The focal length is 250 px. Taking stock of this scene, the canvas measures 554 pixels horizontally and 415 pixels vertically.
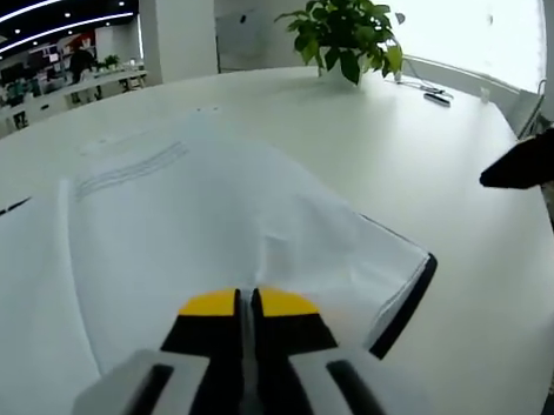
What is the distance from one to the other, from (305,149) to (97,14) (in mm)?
7015

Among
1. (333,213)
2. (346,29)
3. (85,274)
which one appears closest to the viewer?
(85,274)

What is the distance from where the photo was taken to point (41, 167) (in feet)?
0.822

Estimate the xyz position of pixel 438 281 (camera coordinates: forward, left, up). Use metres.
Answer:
(0.137, -0.110, -0.053)

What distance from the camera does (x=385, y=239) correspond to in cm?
14.9

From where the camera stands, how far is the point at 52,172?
238 mm

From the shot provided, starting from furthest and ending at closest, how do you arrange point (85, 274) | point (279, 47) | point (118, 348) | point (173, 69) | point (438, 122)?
1. point (279, 47)
2. point (173, 69)
3. point (438, 122)
4. point (85, 274)
5. point (118, 348)

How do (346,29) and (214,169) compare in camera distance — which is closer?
(214,169)

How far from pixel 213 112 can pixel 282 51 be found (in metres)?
2.624

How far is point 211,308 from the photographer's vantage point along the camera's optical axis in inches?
3.53

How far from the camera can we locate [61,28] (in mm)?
3015

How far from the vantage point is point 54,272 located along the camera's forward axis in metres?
0.113

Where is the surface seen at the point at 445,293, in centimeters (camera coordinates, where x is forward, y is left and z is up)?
(12.9, -11.2, -5.9)

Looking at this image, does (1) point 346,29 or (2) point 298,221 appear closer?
(2) point 298,221

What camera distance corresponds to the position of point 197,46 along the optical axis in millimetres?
2250

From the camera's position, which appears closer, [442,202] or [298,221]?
[298,221]

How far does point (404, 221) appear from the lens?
0.187 m

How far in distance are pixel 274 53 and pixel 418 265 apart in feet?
10.062

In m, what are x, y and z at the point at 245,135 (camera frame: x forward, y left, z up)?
(0.327, 0.043, 0.098)

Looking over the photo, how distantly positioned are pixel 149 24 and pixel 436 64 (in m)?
2.920

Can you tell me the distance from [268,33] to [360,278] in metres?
3.161

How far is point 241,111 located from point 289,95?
0.178 m

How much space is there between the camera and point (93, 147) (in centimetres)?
30.3
